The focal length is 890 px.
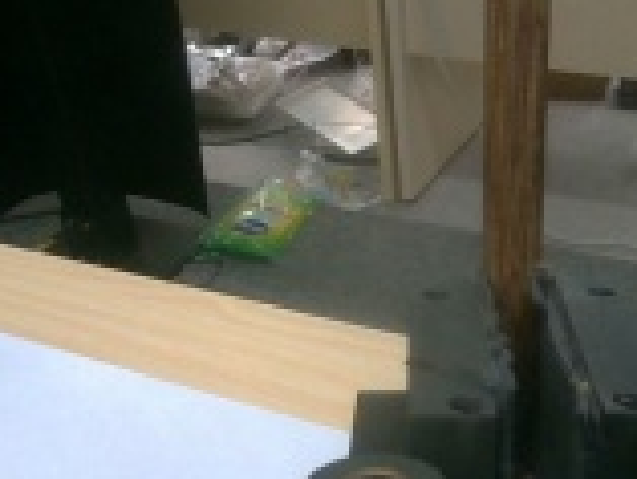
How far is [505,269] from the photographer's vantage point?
0.271 ft

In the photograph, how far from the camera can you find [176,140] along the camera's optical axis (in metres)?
1.540

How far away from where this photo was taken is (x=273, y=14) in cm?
182.1

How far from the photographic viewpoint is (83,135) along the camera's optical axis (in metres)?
1.604

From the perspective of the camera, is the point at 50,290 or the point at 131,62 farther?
the point at 131,62

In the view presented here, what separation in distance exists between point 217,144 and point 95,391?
1827mm

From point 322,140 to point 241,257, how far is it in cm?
42.9

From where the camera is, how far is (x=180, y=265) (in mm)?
1749

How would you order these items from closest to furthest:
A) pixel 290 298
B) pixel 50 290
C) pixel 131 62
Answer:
pixel 50 290
pixel 131 62
pixel 290 298

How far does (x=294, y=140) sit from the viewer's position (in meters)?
2.200

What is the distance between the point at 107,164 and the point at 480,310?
5.281 feet

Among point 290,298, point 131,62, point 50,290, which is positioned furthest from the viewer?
point 290,298

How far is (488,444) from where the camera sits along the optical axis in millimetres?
72

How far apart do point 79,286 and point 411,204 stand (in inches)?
54.26

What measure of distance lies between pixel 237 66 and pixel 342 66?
0.297m

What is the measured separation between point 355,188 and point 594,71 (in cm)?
59.6

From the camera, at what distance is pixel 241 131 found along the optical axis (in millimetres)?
2270

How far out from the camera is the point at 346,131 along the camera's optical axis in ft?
6.722

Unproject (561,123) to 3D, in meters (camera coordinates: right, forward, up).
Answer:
(0.604, 2.140, 0.285)

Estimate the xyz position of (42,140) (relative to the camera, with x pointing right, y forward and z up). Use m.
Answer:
(-0.479, 1.639, 0.173)

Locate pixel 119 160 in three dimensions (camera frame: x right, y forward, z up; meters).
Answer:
(-0.344, 1.626, 0.137)
